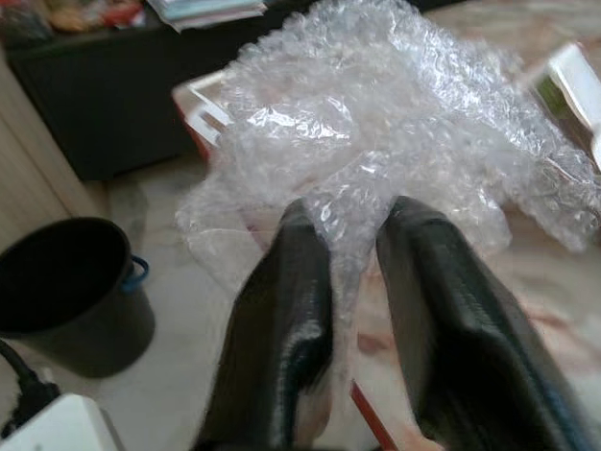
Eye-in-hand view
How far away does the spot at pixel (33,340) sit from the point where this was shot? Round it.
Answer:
~29 inches
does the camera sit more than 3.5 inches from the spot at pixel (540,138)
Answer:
Yes
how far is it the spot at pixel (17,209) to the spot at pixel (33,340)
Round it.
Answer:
~11 inches
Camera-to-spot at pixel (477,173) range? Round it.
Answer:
~4 inches
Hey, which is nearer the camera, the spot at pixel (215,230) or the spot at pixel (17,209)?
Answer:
The spot at pixel (215,230)
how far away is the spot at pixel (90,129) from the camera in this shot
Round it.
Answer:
~37 inches
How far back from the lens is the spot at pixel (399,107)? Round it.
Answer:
~5 inches
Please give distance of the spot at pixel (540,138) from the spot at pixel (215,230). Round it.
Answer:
~4 inches
